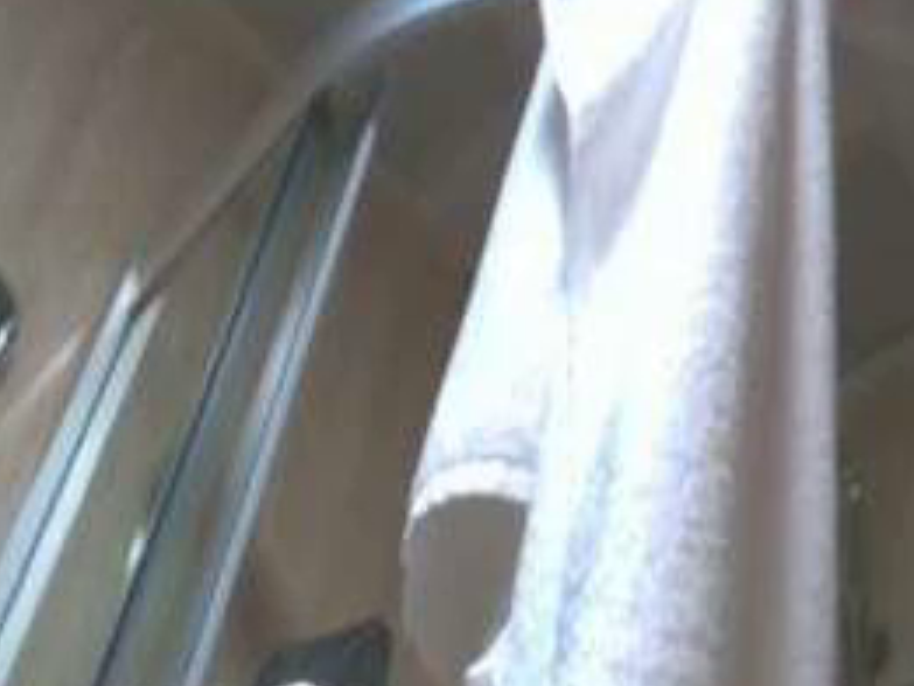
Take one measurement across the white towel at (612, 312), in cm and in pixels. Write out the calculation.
Real span: about 20.5 cm
Edges: (471, 310), (832, 317)
Span in the image = sqrt((832 - 471)^2 + (317 - 310)^2) = 361 px
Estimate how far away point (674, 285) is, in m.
0.525
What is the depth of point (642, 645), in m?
0.401
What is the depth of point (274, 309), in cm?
85.5
